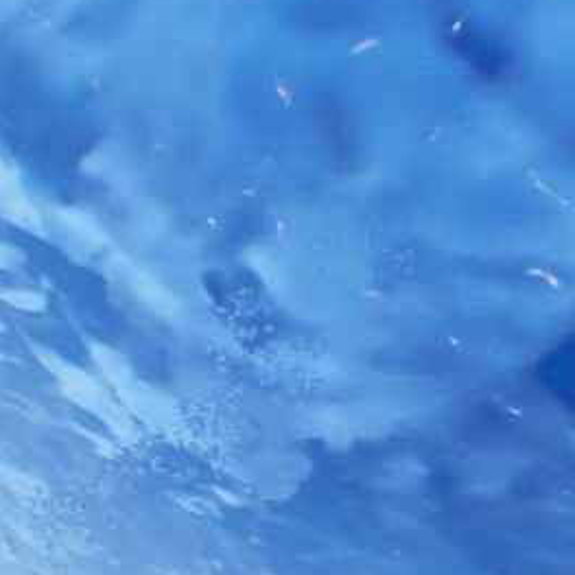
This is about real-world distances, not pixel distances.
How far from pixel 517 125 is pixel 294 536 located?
997 centimetres

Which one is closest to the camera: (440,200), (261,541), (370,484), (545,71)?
(545,71)

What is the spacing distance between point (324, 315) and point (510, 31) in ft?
15.4

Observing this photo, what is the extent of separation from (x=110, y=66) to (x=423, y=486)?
7542mm

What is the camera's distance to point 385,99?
8089 mm

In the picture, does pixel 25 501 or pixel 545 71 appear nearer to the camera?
pixel 545 71

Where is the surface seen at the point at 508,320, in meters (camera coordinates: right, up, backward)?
(2.71, -0.41, -8.34)

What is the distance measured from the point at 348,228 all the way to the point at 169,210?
3306 mm

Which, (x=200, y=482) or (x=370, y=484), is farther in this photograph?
(x=200, y=482)

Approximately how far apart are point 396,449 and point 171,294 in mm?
4651

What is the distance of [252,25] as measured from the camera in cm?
879

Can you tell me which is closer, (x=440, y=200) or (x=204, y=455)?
(x=440, y=200)

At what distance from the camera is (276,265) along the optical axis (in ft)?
34.3

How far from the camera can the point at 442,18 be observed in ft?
23.9

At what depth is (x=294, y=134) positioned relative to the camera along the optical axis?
30.0 ft

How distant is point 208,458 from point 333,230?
708 cm

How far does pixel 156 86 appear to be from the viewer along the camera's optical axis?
1024cm

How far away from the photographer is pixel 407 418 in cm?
1027

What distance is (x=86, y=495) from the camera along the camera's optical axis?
19942mm

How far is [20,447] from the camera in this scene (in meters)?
20.9

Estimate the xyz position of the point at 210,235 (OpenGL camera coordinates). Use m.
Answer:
(-1.07, 0.68, -11.03)

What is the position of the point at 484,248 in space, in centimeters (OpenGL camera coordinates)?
(230, 42, -811)

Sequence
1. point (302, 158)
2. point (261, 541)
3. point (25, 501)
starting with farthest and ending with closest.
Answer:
1. point (25, 501)
2. point (261, 541)
3. point (302, 158)
